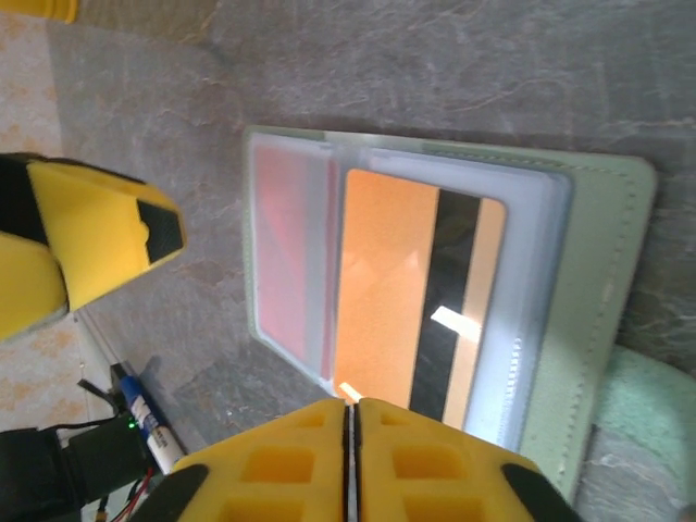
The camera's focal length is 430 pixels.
what depth is pixel 264,189 at
In inches, please. Answer in a sentence.
Answer:
I'd estimate 7.6 inches.
Tell me the distance from the camera to the tan-gold card at pixel 419,295. In inches, please. Answer in a sentence.
Answer:
That's 5.2 inches.
I'd like to know which is nearer the camera: pixel 72,480 or pixel 264,190. Answer in a sentence.
Answer:
Pixel 264,190 is closer.
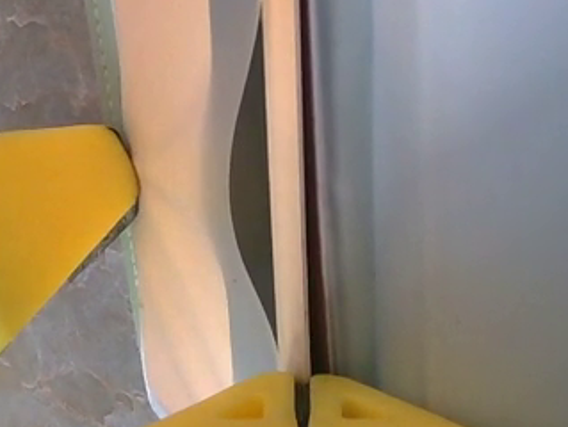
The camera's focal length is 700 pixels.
what depth is pixel 408,178 at
In inches, please. Answer in a sentence.
Answer:
I'd estimate 3.2 inches.
Tell me the distance from the camera to pixel 239,248. In inches, please. Answer in a sentence.
Answer:
That's 4.3 inches.
I'd like to know which is nearer the camera: pixel 540,221 or pixel 29,289. Answer in a sentence.
Answer:
Pixel 540,221 is closer.
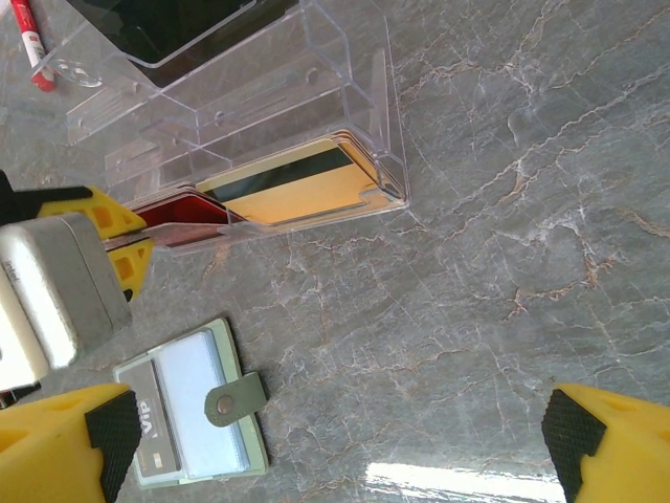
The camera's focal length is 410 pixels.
what depth is pixel 367,192 at
In inches, please. Answer in a sentence.
Answer:
I'd estimate 7.7 inches.
Tell me the distance from the camera to pixel 134,411. In inches, please. Answer in a sentence.
Answer:
That's 3.7 inches.
I'd like to know which is nearer the camera: pixel 259,28 or pixel 13,175. Answer in a sentence.
Answer:
Pixel 259,28 is closer.
